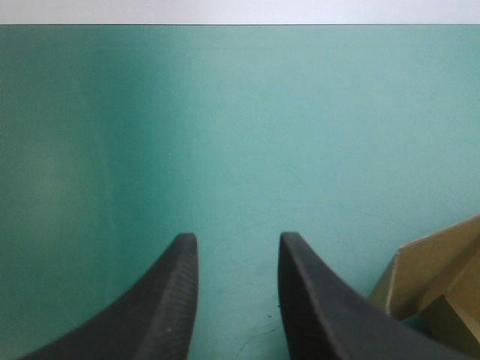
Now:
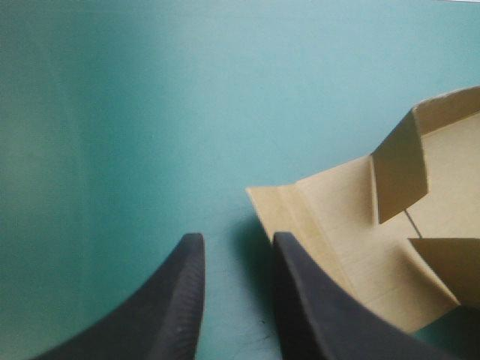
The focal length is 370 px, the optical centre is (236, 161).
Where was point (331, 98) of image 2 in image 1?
[329, 116]
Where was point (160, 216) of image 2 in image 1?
[177, 223]
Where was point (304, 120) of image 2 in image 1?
[305, 136]
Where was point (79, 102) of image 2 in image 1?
[105, 126]
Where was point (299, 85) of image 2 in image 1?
[300, 105]
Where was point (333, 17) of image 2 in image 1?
[330, 44]
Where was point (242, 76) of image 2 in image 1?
[248, 99]
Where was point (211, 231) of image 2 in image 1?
[222, 235]
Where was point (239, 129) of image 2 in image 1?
[246, 145]
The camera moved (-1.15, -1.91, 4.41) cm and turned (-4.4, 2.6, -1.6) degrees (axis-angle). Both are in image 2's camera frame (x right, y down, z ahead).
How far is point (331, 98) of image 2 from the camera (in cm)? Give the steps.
Match in image 1: (329, 116)
Lens distortion: small
Corrected for the turn = (329, 116) rotated by (4.4, -2.6, 1.6) degrees = (314, 90)
Disparity in x = 314 - 331 = -17 px
Pixels from centre = 314 - 236 = 78 px
Depth = (focal length * move right - pixels from centre * move ahead) / disparity = (370 * (-1.15) - 78 * 4.41) / (-17) = (-425.5 - 343.98) / (-17) = -769.48 / (-17) = 45.3 cm
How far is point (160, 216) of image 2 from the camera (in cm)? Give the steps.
Match in image 1: (177, 223)
Lens distortion: small
Corrected for the turn = (177, 223) rotated by (4.4, -2.6, 1.6) degrees = (159, 193)
Disparity in y = 193 - 216 = -23 px
Pixels from centre = 193 - 161 = 32 px
Depth = (focal length * move down - pixels from centre * move ahead) / disparity = (370 * (-1.91) - 32 * 4.41) / (-23) = (-706.7 - 141.12) / (-23) = -847.82 / (-23) = 36.9 cm
